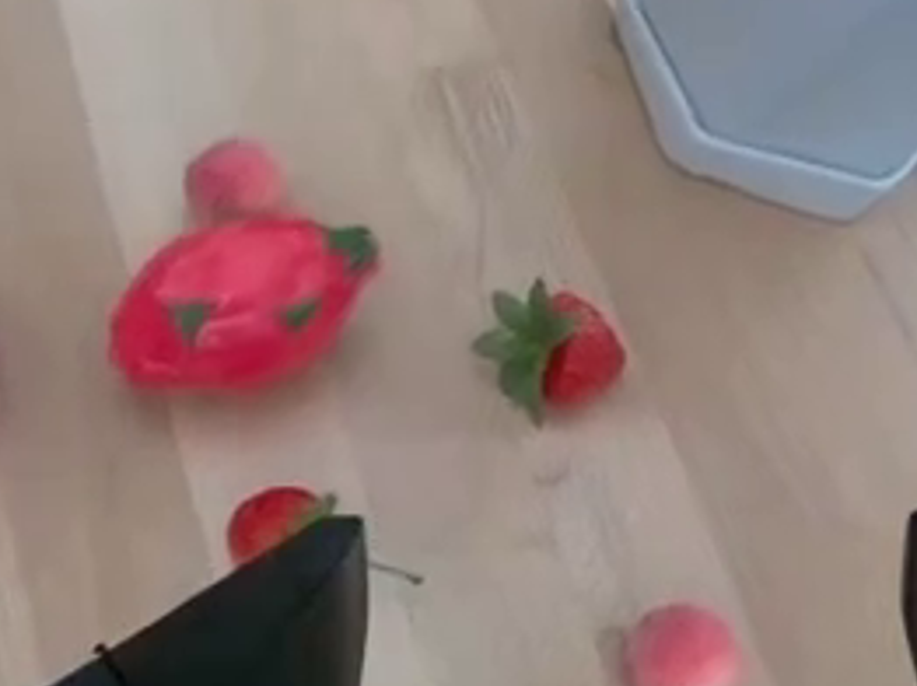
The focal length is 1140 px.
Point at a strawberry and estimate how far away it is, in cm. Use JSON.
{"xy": [554, 344], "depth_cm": 32.7}
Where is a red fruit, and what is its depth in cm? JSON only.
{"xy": [232, 306], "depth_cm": 29.5}
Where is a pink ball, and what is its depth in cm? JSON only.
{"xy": [684, 659], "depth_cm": 30.3}
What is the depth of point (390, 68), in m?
0.387
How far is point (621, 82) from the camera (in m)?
0.404
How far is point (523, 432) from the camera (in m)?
0.342
